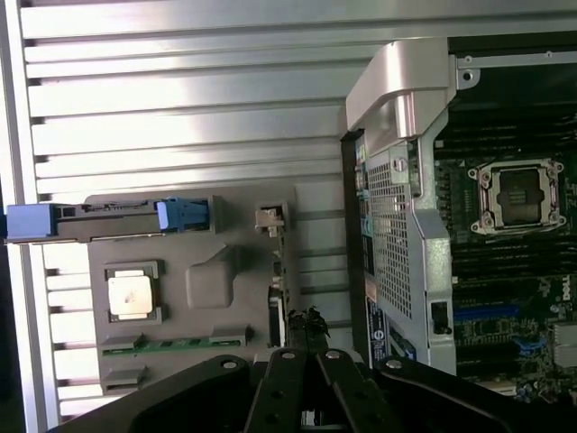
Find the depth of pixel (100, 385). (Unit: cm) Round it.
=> 38 cm.
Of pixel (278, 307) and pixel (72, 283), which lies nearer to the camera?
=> Pixel (278, 307).
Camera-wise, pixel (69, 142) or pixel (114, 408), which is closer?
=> Pixel (114, 408).
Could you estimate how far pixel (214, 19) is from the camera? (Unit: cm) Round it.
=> 37 cm.
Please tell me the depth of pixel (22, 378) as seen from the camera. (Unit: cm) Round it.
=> 37 cm.
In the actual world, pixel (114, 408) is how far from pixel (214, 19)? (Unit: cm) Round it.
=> 39 cm.
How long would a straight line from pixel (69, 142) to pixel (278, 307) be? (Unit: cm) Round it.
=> 28 cm.
